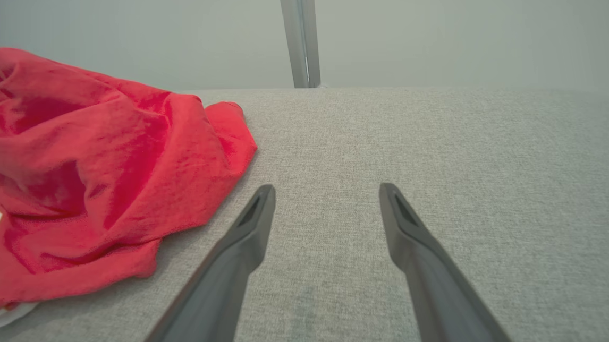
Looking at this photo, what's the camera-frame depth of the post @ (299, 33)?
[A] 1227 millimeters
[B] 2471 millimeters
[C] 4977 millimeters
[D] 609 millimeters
D
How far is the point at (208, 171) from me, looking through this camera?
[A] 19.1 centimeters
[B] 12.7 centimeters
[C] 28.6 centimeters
A
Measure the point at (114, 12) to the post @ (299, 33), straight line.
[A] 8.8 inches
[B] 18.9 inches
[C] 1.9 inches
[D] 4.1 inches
B
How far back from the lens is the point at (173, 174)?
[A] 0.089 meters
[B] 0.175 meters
B
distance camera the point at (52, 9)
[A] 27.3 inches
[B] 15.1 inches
A
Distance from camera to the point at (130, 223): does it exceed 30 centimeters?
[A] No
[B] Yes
A
